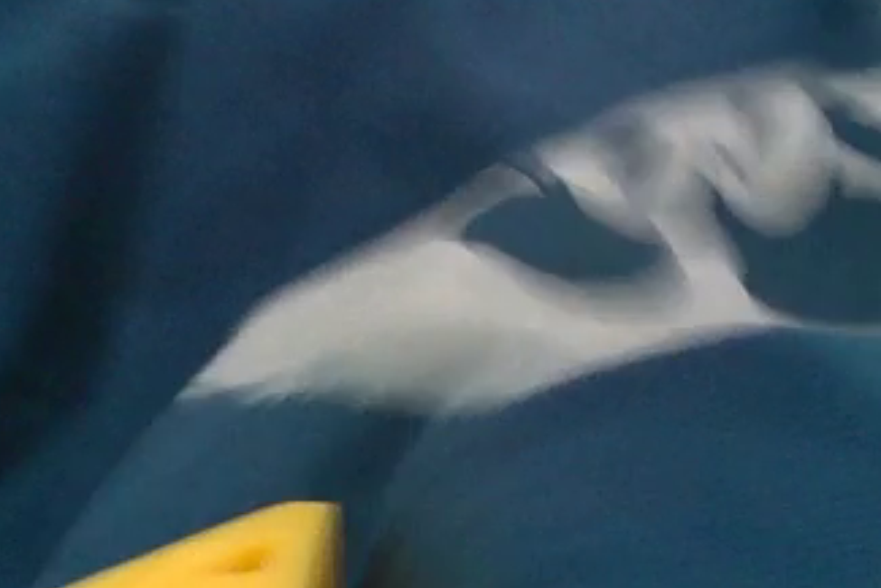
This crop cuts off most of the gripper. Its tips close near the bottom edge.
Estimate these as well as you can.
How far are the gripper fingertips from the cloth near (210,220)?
Approximately 145 millimeters.
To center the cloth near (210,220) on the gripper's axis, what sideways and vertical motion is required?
Left: 41 millimeters / down: 41 millimeters.
